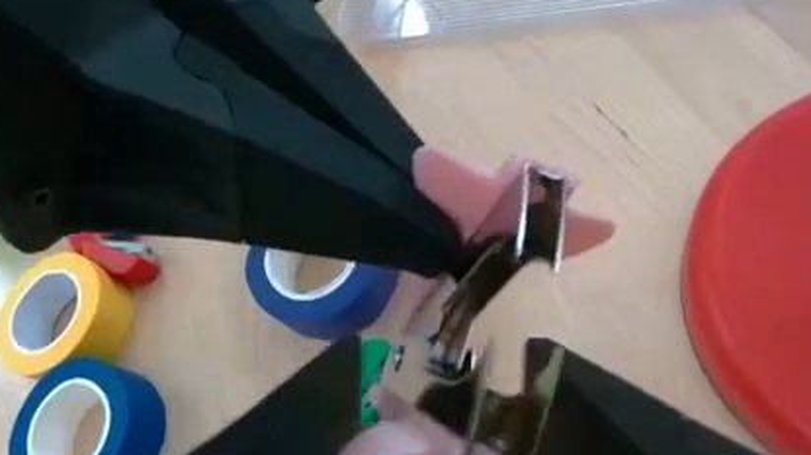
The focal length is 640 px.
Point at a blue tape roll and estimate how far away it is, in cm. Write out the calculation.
Pixel: (86, 383)
Opposite edges: (14, 425), (165, 425)
Apparent span = 165 - 14 = 151 px
True span ≈ 6.5 cm
Distance from the camera = focal length * true span / apparent span = 640 * 6.5 / 151 = 27.5 cm
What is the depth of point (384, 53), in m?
0.323
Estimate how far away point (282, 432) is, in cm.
7.0
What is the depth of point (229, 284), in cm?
29.5
